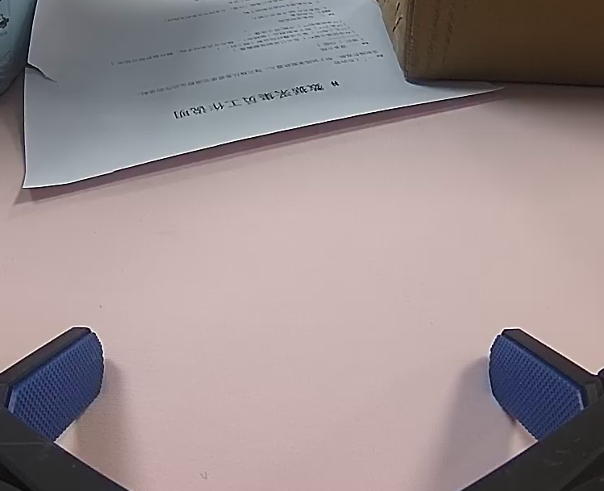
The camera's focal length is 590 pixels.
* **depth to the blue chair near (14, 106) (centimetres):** Not in frame
* **the pink tabletop near (353, 220) depth (centimetres):** 19.7
* **depth at the spot at (35, 443) (centimetres):** 7.2
